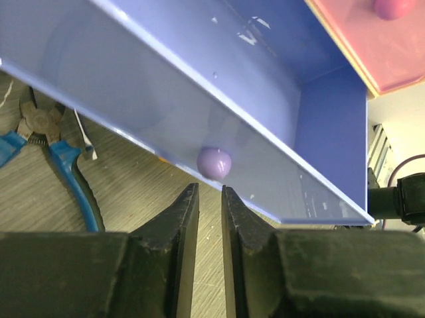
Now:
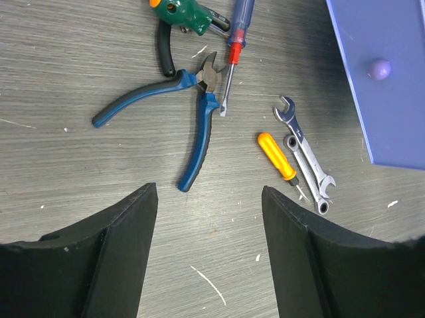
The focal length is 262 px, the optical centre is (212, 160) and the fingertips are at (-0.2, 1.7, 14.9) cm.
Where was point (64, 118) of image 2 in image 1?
out of view
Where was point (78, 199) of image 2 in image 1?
out of view
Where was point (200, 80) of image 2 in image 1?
[30, 133]
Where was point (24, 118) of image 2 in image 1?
out of view
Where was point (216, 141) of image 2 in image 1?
[107, 191]
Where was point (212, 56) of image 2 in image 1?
[28, 92]
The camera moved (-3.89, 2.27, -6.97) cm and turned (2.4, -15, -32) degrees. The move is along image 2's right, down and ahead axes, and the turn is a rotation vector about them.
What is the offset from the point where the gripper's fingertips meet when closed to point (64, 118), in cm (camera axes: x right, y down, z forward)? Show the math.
In image 1: out of view, so can't triangulate
Depth: about 23.6 cm
Right of the camera: about -13.5 cm
Down from the camera: about -3.8 cm
From the fingertips = (right, down, depth) - fingertips = (-13.5, -3.8, 23.6) - (-0.2, 1.7, 14.9) = (-13.3, -5.5, 8.7) cm
If I closed now, would that point be between the fingertips? no
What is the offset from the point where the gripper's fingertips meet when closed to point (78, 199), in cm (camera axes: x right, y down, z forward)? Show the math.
In image 1: out of view, so can't triangulate
Depth: about 24.6 cm
Right of the camera: about -12.8 cm
Down from the camera: about 3.8 cm
From the fingertips = (right, down, depth) - fingertips = (-12.8, 3.8, 24.6) - (-0.2, 1.7, 14.9) = (-12.6, 2.1, 9.7) cm
If I closed now, would that point be between the fingertips? no
